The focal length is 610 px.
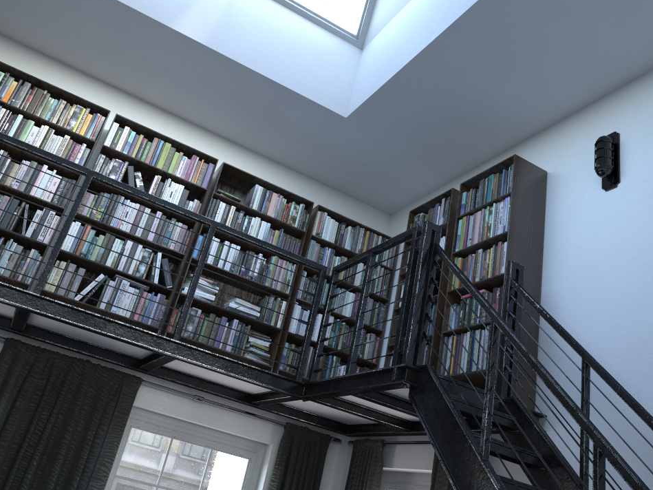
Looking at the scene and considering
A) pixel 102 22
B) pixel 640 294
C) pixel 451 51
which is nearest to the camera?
pixel 640 294

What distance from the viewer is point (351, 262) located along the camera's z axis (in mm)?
4097

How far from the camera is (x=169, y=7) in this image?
419 centimetres

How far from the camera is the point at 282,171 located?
18.1ft

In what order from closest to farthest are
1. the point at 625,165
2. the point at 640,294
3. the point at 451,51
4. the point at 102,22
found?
the point at 640,294 < the point at 625,165 < the point at 451,51 < the point at 102,22

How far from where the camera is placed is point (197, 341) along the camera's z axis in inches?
174

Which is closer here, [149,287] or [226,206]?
[149,287]

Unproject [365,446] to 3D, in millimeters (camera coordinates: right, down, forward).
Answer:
(294, 1510, 4675)

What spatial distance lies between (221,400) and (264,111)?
7.44 feet

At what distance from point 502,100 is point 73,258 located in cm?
316

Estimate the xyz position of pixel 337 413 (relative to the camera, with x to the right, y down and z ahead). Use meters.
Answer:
(0.08, 1.28, 4.71)

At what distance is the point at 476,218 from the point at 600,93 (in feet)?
3.66

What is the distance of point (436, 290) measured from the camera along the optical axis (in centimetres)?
477

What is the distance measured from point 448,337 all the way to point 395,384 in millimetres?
1015

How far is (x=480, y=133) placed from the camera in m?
4.51

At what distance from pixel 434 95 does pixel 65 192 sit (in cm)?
270

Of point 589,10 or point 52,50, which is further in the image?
point 52,50

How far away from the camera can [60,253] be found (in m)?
4.21

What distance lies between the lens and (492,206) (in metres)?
4.11

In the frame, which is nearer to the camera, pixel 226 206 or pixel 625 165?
pixel 625 165

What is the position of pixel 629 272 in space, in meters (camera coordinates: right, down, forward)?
(1.60, 0.15, 3.26)

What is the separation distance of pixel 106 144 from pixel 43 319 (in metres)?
1.38

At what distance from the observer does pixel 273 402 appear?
4448 mm
